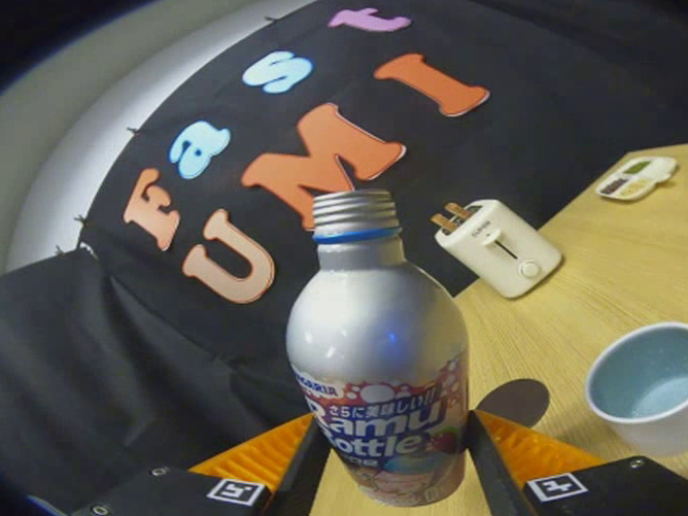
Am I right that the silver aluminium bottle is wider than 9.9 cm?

No.

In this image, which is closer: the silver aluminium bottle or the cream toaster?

silver aluminium bottle

